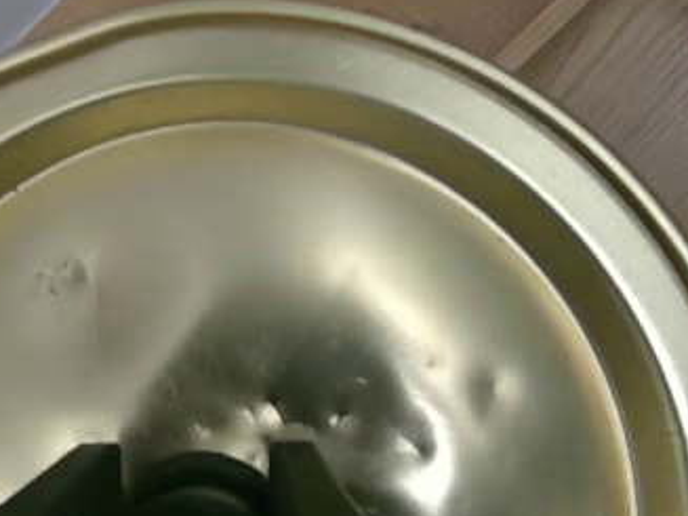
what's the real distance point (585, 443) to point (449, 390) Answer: 2.3 cm
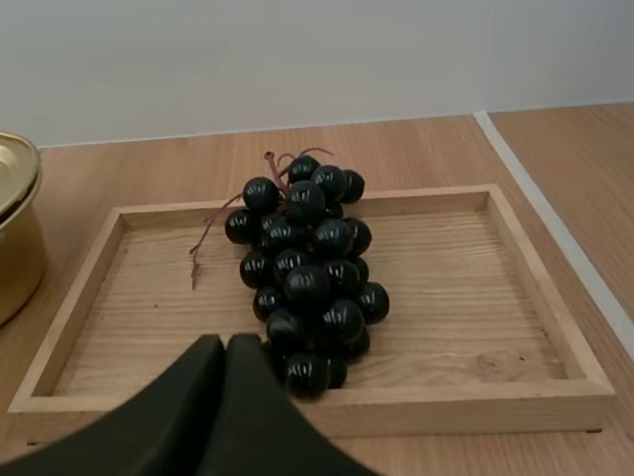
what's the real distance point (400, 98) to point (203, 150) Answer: 18.4 cm
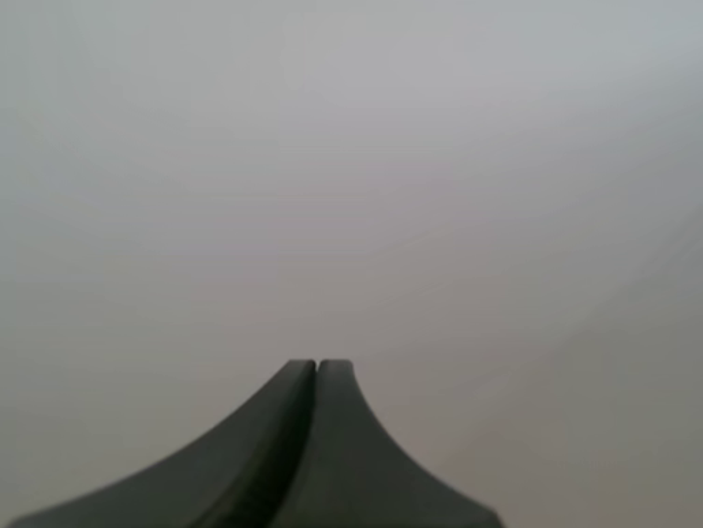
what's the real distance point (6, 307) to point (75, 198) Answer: 12.9 cm
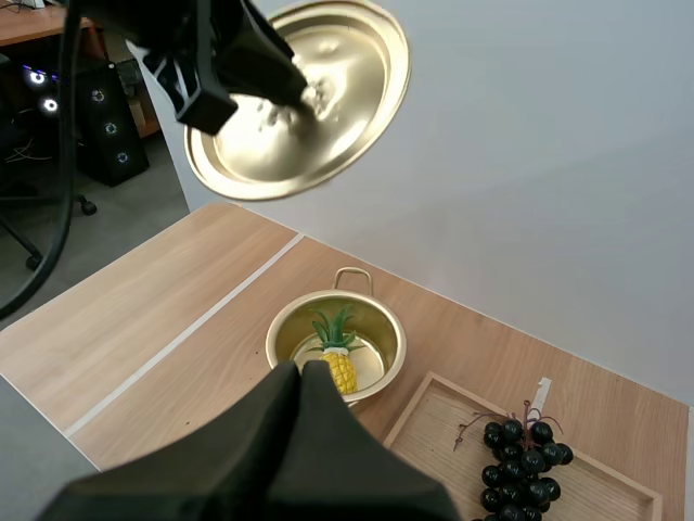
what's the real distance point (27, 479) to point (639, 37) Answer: 152.9 cm
